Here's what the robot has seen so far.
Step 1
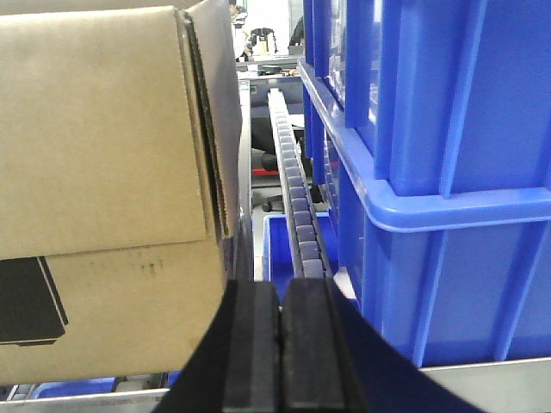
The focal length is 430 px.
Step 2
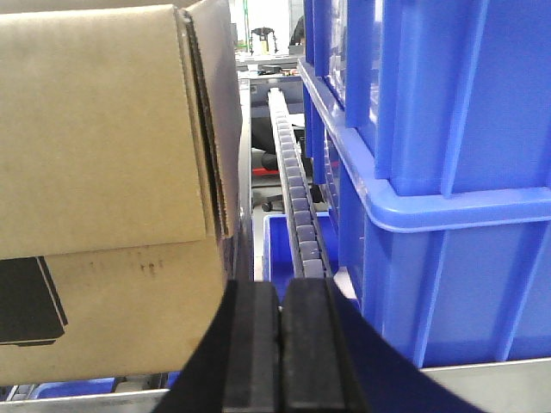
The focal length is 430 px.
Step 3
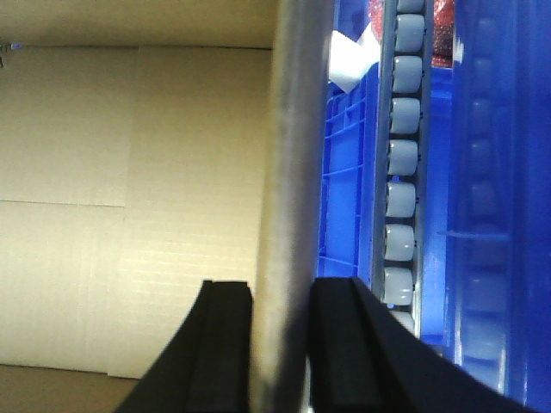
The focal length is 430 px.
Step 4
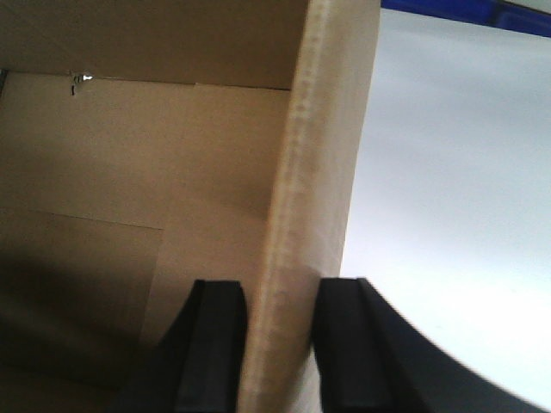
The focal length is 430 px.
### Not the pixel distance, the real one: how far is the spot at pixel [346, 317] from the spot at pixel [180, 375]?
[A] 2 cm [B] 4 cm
B

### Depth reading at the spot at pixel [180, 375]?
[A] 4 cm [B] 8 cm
B

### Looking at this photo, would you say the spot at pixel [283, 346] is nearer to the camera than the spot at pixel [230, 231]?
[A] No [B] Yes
B

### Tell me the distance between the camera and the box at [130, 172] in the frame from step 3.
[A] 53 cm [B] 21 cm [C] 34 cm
C

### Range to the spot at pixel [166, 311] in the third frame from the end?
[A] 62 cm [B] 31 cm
B

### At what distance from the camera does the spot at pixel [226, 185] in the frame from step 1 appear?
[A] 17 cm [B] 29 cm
B

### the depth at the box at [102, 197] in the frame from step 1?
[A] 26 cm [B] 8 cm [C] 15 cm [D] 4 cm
A

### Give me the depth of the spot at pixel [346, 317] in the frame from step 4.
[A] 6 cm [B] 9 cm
B

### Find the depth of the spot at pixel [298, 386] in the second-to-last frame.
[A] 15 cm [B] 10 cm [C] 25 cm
B

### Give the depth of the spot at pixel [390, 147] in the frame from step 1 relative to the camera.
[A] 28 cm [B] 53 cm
A

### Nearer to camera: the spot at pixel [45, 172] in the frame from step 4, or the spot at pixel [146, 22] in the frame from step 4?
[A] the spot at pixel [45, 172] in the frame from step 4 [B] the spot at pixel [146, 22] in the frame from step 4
B

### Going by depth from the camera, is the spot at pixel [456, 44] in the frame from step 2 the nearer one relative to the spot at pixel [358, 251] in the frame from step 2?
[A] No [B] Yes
B

